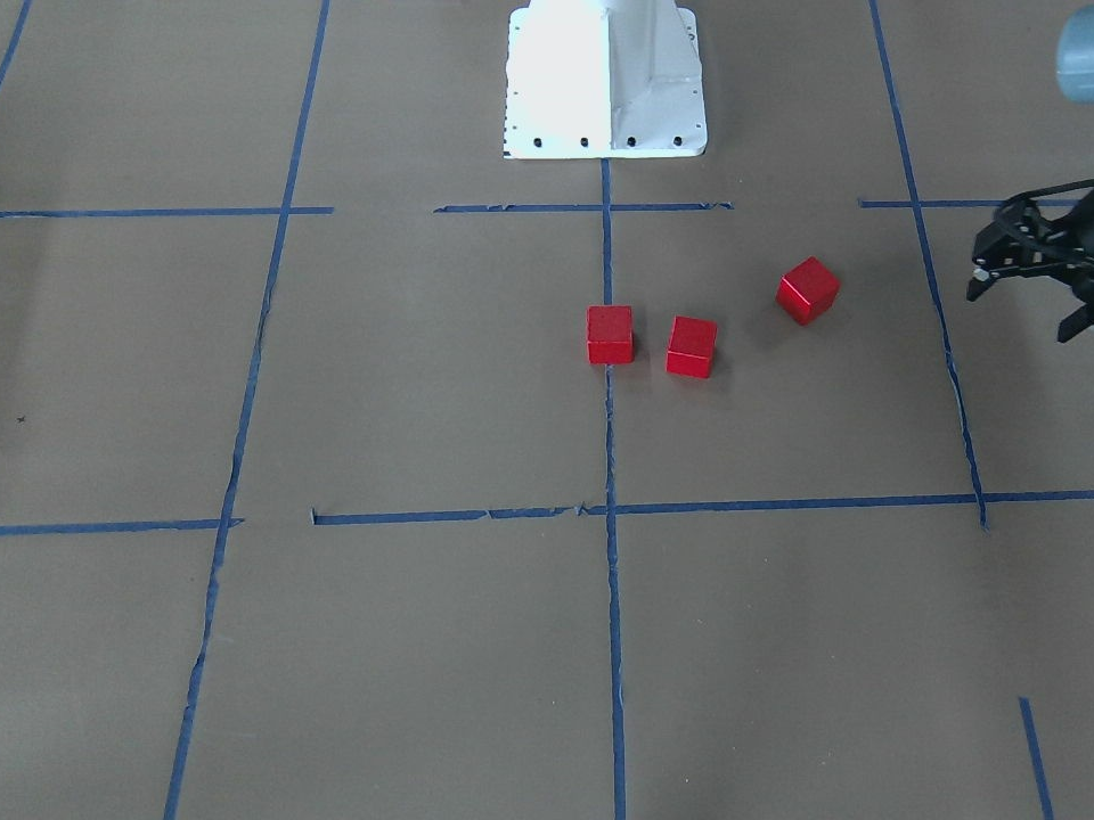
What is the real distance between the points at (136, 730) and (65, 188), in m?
0.671
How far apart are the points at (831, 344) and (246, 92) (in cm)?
84.2
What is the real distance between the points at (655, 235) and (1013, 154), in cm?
50.8
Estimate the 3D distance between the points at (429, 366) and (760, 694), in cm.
50.4
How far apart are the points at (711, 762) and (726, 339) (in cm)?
45.4
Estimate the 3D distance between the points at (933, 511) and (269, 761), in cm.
69.8
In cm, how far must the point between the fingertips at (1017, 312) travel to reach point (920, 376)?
22.6
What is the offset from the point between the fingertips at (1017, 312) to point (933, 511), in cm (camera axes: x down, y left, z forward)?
19.5, 2.3, 14.8
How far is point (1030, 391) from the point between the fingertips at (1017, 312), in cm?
25.5
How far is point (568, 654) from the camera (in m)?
0.774
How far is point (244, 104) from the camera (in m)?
1.036
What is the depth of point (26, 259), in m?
0.925
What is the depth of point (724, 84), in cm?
108.4
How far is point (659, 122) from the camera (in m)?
1.033
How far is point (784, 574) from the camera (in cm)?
81.3
